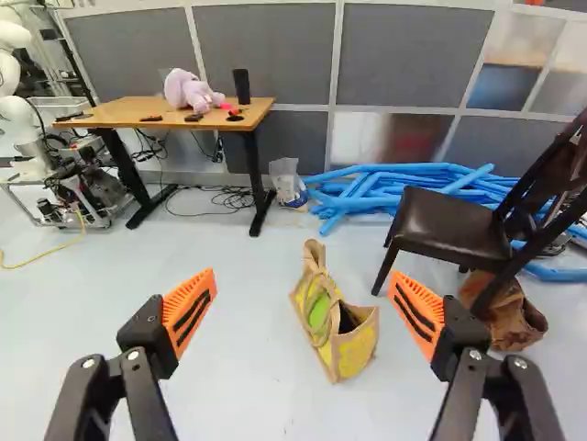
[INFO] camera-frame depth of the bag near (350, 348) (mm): 691
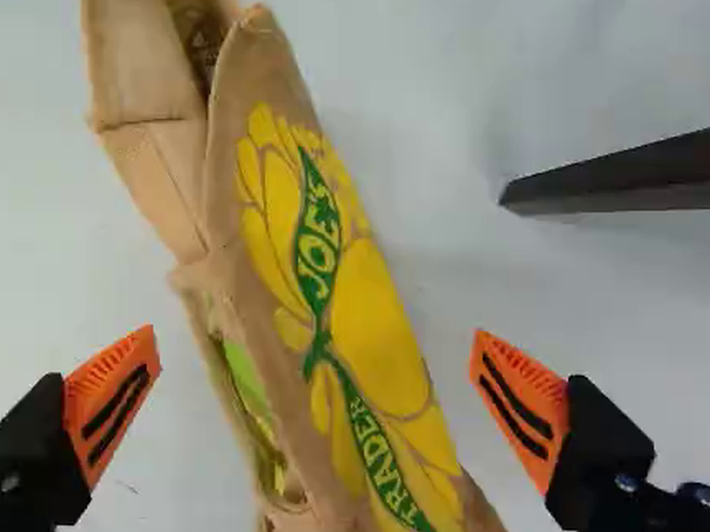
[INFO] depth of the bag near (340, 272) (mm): 319
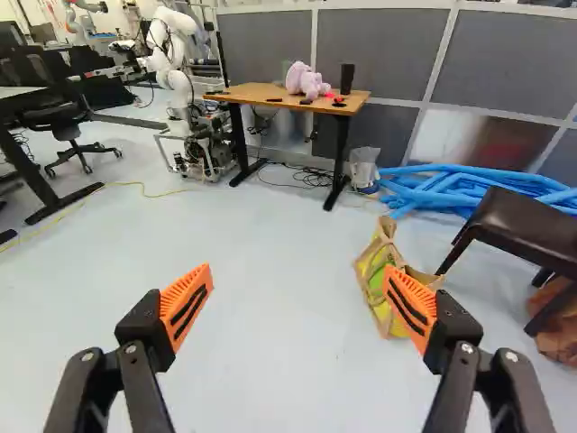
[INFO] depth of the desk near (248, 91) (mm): 1438
